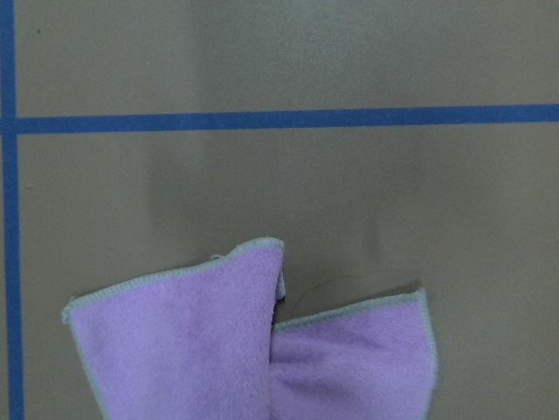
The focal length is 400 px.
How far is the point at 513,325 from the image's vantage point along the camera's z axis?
22.9 cm

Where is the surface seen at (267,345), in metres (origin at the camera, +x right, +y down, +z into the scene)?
(-0.006, 0.065, 0.193)

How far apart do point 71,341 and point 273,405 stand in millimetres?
133

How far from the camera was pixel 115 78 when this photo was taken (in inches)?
9.32

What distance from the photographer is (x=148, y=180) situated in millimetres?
238

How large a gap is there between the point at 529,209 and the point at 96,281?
0.254 metres

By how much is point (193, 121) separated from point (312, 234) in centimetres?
9.5

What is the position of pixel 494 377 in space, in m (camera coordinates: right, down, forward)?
(0.123, 0.097, 0.231)

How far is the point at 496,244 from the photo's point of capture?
22.8cm

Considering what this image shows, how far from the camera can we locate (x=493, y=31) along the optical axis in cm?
22.4

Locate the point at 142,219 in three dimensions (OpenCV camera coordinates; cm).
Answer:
(-8.1, 0.6, 23.9)

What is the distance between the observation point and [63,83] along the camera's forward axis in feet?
0.783

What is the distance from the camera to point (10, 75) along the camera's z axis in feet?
0.788

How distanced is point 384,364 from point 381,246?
0.210ft

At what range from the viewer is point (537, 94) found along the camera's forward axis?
0.223 m

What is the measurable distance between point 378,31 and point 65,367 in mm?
271

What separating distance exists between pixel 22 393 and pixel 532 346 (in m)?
0.305

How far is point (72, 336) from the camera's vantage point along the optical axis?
0.799ft
